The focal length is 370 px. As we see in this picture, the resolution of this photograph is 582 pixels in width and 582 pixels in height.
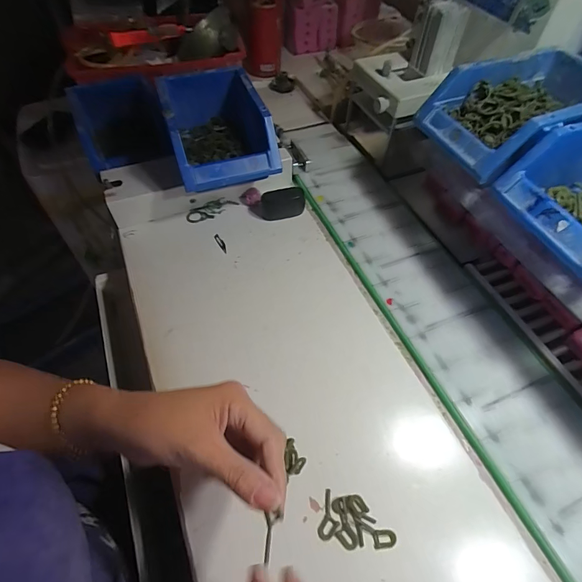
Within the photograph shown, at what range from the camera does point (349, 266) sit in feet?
1.550

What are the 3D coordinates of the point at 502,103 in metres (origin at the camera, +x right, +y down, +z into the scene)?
(0.218, -0.193, 0.384)

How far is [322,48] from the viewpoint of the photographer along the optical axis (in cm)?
84.1

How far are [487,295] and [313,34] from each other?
27.68 inches

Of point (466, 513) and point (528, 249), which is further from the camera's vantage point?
point (466, 513)

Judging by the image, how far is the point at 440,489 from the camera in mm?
763

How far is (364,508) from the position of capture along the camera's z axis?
0.316 metres

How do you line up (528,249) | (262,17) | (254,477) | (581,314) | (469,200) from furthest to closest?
(262,17) > (469,200) > (528,249) > (581,314) > (254,477)

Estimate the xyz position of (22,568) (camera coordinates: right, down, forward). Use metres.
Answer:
(-0.146, 0.151, 0.203)

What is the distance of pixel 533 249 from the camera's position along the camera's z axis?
0.352 m

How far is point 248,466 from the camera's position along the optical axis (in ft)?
0.777

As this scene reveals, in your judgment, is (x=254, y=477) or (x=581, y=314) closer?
(x=254, y=477)

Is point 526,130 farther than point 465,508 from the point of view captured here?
No

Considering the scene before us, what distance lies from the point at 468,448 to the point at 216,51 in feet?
2.306

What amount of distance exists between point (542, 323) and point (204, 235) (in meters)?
0.430

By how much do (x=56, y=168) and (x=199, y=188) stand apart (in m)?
0.417

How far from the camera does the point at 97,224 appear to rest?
0.730m

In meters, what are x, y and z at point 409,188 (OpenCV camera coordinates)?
(0.184, -0.159, 0.578)

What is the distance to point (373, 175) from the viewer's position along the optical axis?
0.572 metres

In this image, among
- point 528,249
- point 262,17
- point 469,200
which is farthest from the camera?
point 262,17

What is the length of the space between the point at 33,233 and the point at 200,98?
1.165m

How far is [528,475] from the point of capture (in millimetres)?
324

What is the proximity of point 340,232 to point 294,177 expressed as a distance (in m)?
0.128
